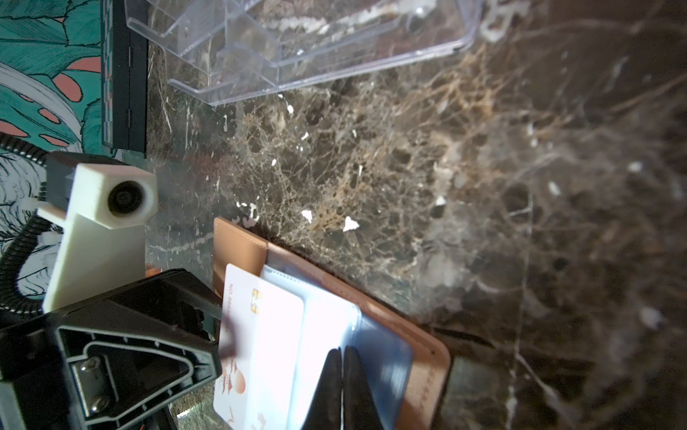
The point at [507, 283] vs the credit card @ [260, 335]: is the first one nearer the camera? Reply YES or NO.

YES

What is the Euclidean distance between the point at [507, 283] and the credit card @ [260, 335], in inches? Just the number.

4.4

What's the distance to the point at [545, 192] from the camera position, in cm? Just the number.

6.1

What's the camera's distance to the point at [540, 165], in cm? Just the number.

6.2

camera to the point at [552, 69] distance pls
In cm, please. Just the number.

6.0

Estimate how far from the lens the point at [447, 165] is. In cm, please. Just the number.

7.7

